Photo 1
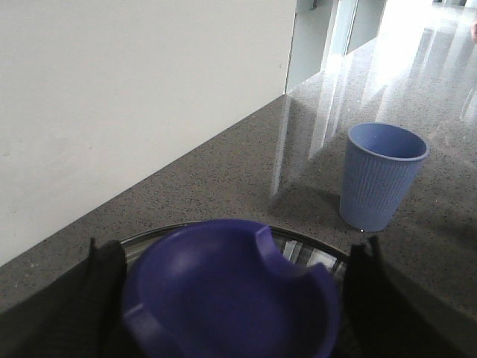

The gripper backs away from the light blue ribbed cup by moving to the left.
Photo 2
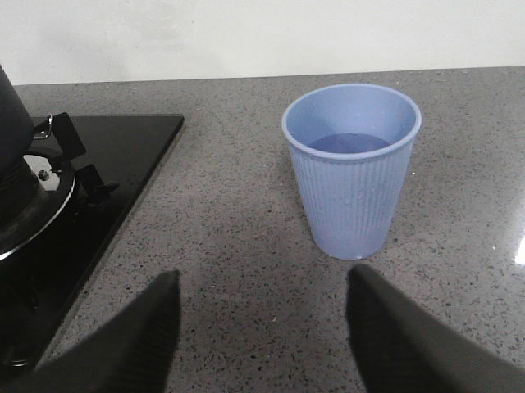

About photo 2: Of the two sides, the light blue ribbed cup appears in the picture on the right.
